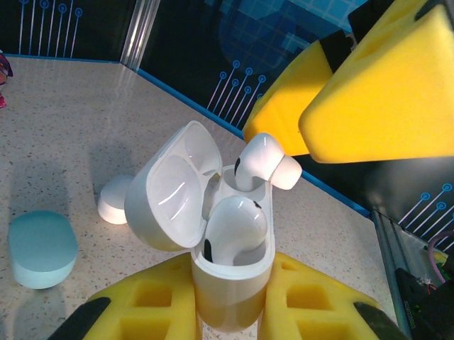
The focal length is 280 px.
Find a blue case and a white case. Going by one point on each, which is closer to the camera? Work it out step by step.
Blue case: pixel (42, 248), depth ≈ 19.2 cm
White case: pixel (230, 298), depth ≈ 6.6 cm
Compare the depths: 6.6 < 19.2
Closer to the camera: white case
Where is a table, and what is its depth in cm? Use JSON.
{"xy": [72, 127], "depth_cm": 37.2}
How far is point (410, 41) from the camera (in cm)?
6.0
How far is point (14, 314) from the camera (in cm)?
17.5
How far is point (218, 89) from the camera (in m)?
0.701
